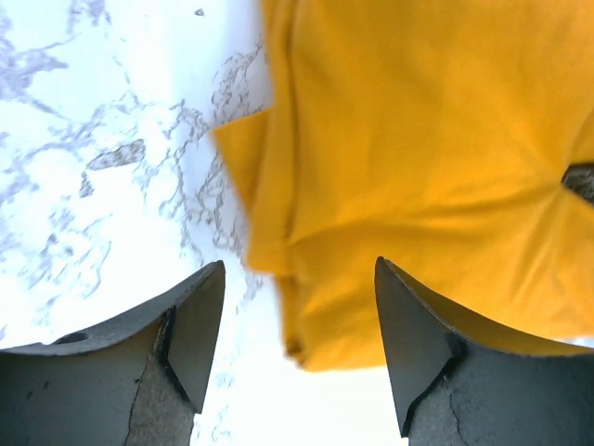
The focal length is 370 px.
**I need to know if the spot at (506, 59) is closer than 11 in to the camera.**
Yes.

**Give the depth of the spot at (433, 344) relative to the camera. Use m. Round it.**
0.08 m.

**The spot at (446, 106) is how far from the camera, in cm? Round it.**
17 cm.

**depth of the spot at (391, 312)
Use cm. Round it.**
12 cm.

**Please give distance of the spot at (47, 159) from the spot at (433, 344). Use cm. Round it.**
17 cm.

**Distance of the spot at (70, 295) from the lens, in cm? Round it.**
17 cm.

